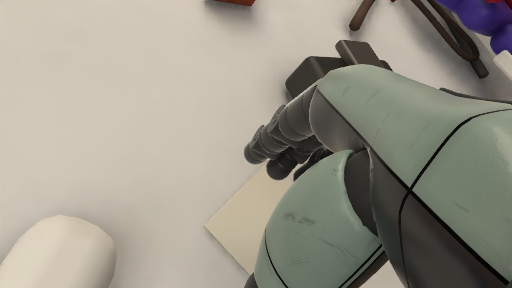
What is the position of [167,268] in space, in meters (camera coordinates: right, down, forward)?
(-0.051, 0.072, 0.224)

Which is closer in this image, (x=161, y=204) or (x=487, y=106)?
(x=487, y=106)

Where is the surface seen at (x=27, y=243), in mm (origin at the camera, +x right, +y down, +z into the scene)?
(-94, 41, 158)

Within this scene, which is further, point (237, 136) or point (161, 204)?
point (237, 136)

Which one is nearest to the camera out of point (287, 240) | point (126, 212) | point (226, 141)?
point (287, 240)

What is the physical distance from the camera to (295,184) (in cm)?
9.9

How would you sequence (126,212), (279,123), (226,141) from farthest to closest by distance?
(226,141) > (126,212) > (279,123)

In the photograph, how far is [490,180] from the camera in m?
0.06

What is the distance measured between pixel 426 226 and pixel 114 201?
20.0 cm

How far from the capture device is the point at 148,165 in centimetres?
25.3

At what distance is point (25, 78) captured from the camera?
0.783 ft

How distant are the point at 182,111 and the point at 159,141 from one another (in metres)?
0.04

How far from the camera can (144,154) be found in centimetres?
25.6

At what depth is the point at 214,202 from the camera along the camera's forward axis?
0.27 m

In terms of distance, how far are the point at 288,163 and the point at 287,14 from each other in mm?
305

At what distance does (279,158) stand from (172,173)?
0.08 metres

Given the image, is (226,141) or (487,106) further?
(226,141)

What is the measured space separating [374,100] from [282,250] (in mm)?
44

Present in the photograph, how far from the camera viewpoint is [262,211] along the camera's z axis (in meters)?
0.28

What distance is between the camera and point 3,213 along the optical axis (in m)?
0.19

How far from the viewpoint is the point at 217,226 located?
0.835 ft

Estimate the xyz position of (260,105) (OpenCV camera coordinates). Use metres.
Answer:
(0.004, -0.035, 0.348)

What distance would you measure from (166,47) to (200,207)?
5.68 inches
